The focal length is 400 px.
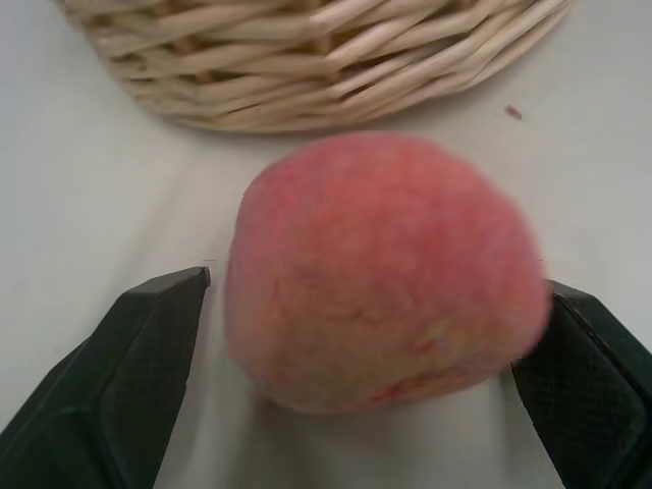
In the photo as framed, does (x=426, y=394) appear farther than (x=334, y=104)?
No

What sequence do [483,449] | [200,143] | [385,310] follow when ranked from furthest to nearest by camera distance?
[200,143], [483,449], [385,310]

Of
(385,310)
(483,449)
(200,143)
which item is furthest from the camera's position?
(200,143)

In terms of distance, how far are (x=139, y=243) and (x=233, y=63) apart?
61 mm

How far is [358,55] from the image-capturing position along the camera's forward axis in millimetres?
93

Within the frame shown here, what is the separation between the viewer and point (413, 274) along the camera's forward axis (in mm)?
61

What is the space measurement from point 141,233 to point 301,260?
0.259 ft

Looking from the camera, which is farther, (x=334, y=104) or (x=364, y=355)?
(x=334, y=104)

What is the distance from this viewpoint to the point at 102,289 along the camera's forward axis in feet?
0.383

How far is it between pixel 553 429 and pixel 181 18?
4.50 inches

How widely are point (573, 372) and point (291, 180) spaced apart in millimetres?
60

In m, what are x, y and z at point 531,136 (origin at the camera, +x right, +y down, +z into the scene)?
(0.065, -0.033, 0.124)

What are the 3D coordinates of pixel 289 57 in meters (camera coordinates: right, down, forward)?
(-0.008, -0.043, 0.094)

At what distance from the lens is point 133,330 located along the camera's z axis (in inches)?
2.56

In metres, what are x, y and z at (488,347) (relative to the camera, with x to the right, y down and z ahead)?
(0.028, 0.018, 0.067)

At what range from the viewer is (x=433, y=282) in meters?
0.061

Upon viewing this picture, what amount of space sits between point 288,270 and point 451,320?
27 millimetres

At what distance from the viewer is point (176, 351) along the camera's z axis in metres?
0.077

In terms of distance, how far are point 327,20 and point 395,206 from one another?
0.154ft

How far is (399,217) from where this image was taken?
0.063 m

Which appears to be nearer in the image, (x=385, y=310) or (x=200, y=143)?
(x=385, y=310)

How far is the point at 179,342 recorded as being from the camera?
7.8 cm

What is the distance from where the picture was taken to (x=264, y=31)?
0.284 feet
